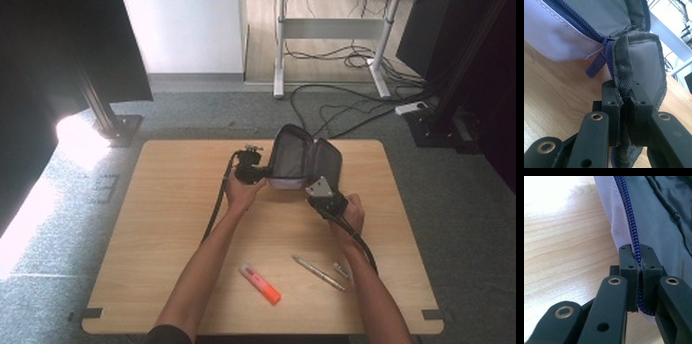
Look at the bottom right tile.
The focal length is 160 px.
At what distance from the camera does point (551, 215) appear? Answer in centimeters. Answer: 19.4 cm
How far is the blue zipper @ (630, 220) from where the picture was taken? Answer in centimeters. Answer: 10.0 cm
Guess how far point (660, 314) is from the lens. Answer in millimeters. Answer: 79 mm
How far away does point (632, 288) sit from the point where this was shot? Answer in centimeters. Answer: 8.7 cm
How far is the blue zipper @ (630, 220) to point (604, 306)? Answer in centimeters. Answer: 6.0 cm
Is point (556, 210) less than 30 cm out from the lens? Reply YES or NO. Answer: YES
